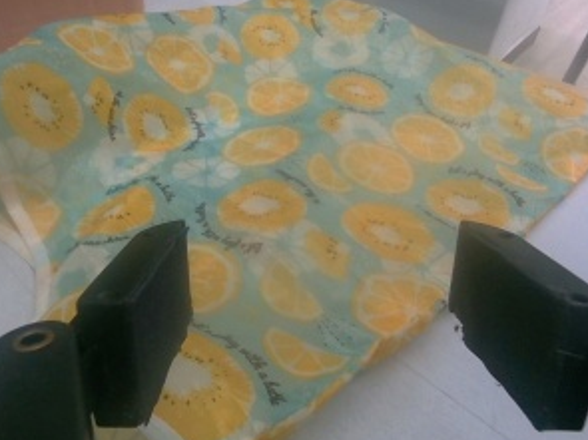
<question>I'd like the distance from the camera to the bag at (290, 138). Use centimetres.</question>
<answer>28.4 centimeters</answer>
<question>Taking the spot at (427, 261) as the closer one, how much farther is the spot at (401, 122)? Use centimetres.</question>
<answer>7.8 centimeters</answer>
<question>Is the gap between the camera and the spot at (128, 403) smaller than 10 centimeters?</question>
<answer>yes</answer>
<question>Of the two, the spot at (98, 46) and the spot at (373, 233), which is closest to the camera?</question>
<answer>the spot at (373, 233)</answer>
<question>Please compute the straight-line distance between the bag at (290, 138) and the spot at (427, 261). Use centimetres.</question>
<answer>12.2 centimeters</answer>
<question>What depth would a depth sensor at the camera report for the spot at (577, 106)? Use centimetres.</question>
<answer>31.4 centimeters</answer>
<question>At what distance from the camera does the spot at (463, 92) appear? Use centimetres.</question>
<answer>31.8 centimeters</answer>
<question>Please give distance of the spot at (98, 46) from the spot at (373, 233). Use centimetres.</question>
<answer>21.7 centimeters</answer>
